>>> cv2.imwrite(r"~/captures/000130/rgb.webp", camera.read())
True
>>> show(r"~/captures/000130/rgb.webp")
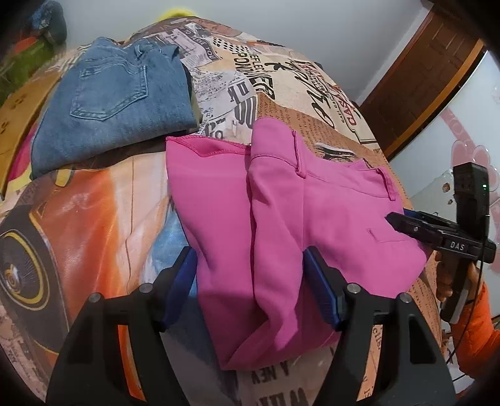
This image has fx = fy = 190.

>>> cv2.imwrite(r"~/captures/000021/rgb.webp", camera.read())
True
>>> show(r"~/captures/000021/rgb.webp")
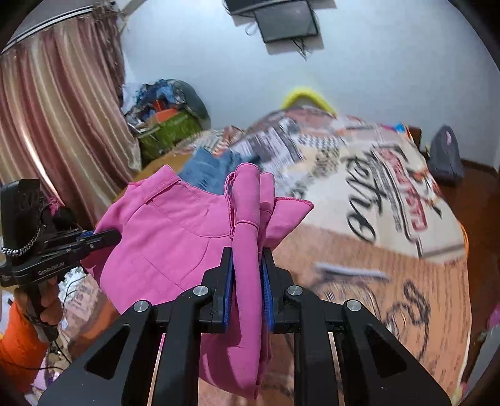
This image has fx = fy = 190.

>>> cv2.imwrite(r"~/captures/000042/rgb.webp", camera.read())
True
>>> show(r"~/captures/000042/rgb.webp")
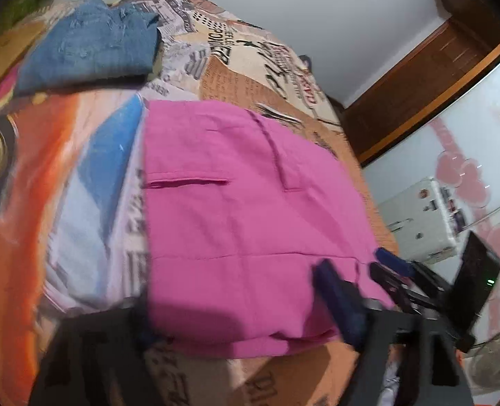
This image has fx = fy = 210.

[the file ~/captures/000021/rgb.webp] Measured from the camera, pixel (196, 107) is 59.7 in away.
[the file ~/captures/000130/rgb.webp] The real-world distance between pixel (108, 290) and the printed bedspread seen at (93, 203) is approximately 3.2 in.
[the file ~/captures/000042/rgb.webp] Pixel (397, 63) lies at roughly 56.7 in from the camera.
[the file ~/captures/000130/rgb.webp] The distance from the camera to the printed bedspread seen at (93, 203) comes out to 5.2 in.
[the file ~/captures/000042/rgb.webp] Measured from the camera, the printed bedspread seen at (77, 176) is 4.6 in away.
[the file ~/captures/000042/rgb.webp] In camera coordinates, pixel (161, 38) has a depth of 11.6 in.
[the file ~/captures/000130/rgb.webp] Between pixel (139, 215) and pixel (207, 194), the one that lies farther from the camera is pixel (139, 215).
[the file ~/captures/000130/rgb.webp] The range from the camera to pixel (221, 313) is 3.6 in.
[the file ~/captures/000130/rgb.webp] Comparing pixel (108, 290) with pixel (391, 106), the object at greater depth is pixel (391, 106).
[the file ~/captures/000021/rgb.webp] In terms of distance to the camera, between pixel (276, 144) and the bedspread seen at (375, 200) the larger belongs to pixel (276, 144).
